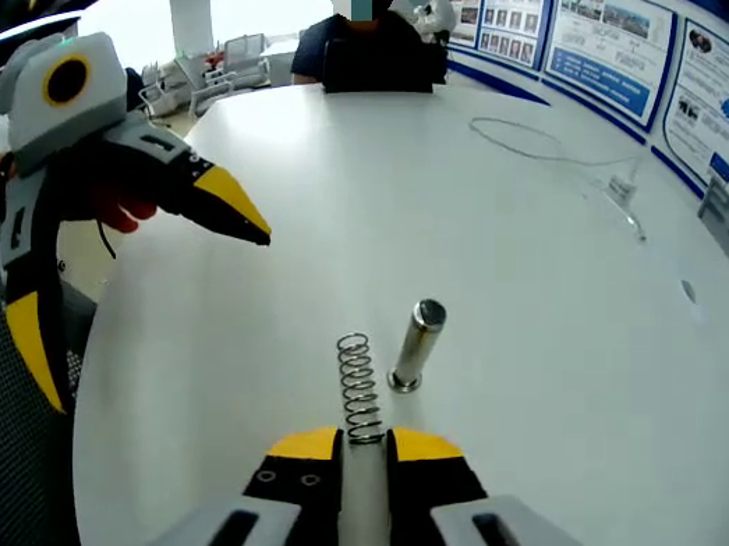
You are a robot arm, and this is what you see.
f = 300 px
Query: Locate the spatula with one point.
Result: No spatula in view
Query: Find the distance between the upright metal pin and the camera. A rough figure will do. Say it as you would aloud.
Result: Four inches
